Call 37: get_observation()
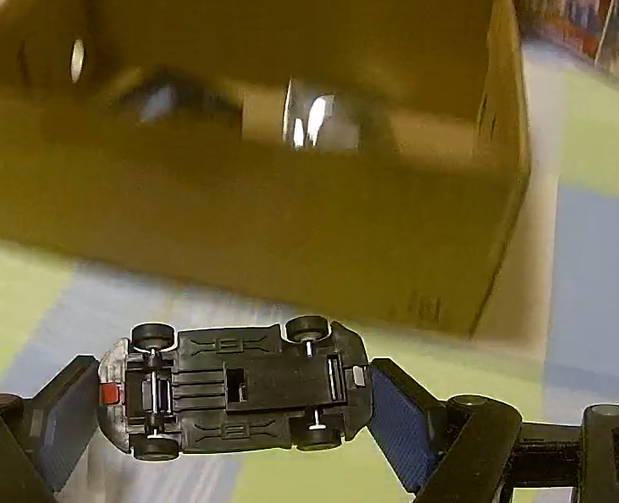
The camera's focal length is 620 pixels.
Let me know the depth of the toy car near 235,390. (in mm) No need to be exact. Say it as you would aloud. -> One hundred thirty-two millimetres
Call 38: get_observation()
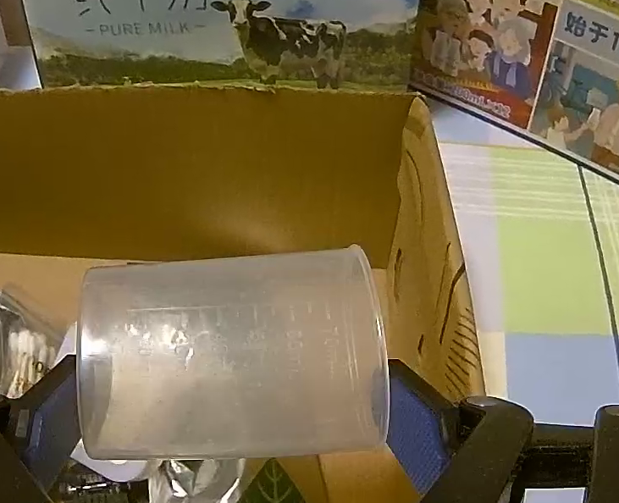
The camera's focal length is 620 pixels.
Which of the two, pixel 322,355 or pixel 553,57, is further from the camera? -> Pixel 553,57
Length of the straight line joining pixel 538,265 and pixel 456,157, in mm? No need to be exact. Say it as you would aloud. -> One hundred eight millimetres
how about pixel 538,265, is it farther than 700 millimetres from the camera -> No
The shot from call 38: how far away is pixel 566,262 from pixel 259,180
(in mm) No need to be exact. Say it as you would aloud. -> Two hundred eleven millimetres
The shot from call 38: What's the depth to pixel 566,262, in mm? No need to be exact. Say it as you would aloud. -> Three hundred ninety-two millimetres
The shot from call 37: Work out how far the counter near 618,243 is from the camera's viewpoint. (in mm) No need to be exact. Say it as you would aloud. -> Four hundred thirteen millimetres
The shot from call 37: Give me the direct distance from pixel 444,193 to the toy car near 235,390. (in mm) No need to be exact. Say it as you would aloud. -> One hundred sixty-nine millimetres
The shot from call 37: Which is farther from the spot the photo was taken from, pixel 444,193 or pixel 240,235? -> Pixel 240,235
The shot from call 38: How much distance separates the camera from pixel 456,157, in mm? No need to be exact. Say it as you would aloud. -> Four hundred fifty-six millimetres
